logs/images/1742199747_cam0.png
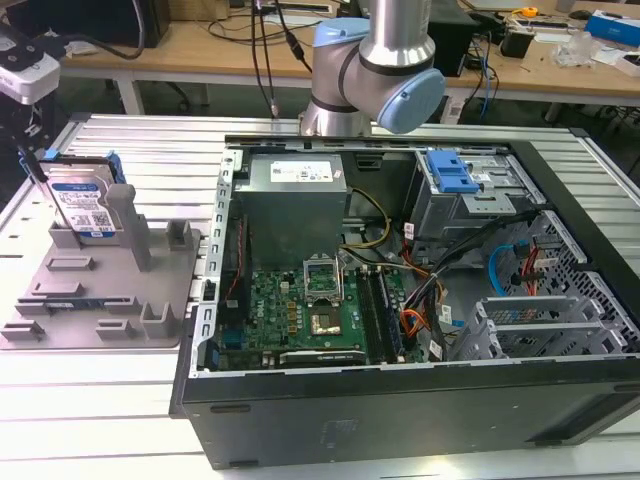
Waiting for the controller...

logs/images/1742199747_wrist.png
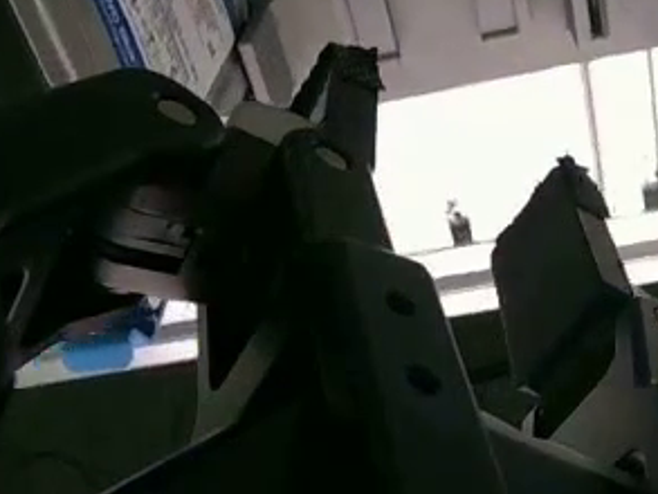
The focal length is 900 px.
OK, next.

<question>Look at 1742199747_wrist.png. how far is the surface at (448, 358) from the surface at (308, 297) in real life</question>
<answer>~0.016 m</answer>
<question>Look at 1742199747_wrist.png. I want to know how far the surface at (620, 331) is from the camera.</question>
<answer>~0.119 m</answer>
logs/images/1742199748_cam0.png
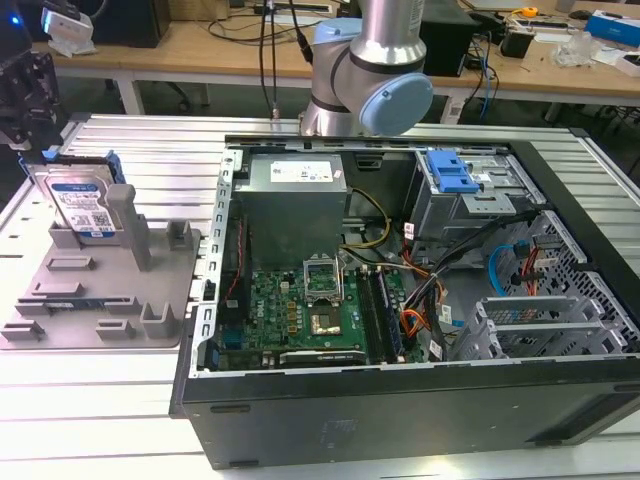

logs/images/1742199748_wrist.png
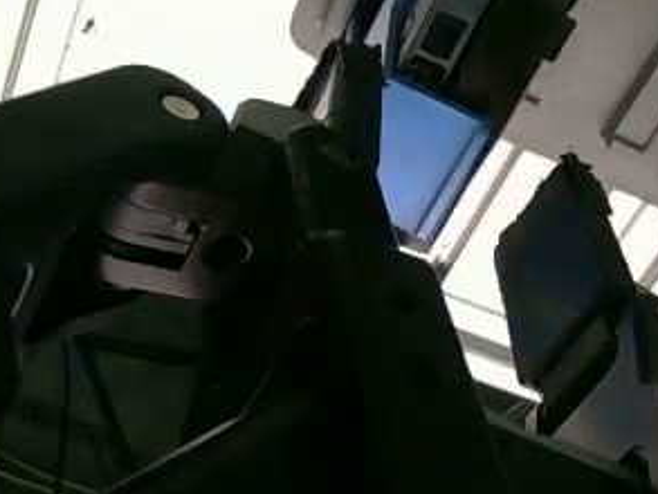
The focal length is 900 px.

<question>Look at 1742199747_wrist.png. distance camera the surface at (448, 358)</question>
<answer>~0.085 m</answer>
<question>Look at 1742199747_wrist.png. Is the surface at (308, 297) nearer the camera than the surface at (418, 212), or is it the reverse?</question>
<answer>the surface at (308, 297)</answer>
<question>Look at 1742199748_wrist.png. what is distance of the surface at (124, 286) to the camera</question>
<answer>~0.107 m</answer>
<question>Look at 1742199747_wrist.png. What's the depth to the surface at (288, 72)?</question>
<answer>~0.322 m</answer>
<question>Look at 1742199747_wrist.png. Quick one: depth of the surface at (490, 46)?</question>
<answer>~0.314 m</answer>
